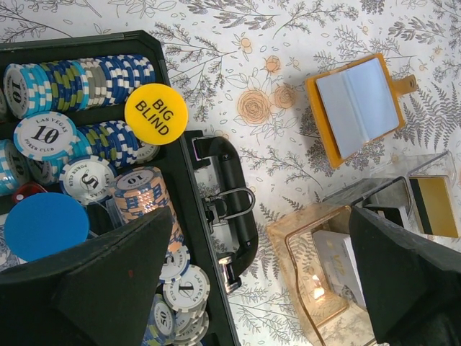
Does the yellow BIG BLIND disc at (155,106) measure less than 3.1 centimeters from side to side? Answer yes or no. No
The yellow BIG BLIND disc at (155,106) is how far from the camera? 25.3 centimeters
